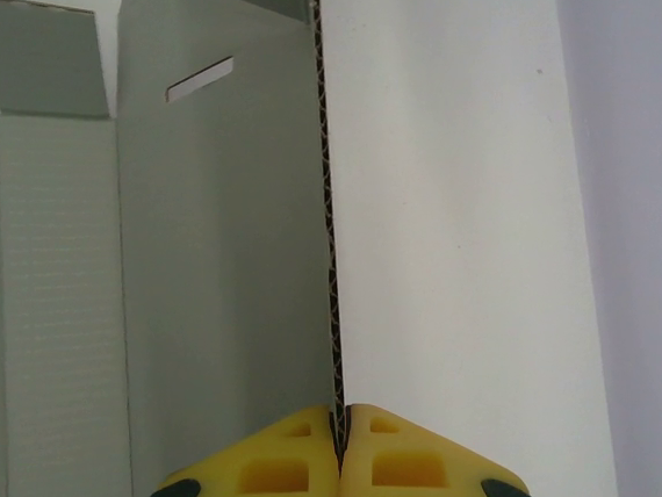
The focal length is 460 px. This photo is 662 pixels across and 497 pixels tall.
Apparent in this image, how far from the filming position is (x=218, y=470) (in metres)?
0.066

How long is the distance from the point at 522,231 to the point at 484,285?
0.069 metres

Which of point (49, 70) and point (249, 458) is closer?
point (249, 458)

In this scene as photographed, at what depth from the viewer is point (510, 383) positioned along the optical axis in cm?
34.3

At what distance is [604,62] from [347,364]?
38.8cm

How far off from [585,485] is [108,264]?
0.443 m

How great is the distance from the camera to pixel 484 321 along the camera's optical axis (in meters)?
0.328

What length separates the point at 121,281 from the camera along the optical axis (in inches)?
7.05

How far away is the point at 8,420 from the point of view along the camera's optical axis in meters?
0.156

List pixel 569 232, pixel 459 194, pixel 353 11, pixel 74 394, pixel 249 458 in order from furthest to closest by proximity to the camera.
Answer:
pixel 569 232 → pixel 459 194 → pixel 353 11 → pixel 74 394 → pixel 249 458

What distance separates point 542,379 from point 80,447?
1.117 ft

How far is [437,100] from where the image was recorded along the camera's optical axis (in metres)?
0.312

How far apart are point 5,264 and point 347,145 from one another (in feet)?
0.567

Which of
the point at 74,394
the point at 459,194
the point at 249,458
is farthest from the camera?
the point at 459,194

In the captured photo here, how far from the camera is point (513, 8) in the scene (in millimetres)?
384

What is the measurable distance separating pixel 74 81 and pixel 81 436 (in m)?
0.135

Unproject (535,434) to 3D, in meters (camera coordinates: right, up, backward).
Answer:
(0.166, -0.151, -0.359)

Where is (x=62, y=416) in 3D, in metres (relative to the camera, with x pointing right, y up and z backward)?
(-0.098, -0.061, -0.164)

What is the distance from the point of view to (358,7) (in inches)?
10.78

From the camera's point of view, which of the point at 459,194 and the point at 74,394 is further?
the point at 459,194

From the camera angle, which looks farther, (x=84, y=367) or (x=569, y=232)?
(x=569, y=232)

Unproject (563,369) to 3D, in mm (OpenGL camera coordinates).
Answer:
(206, -107, -394)

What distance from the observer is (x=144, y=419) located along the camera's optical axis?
0.168m
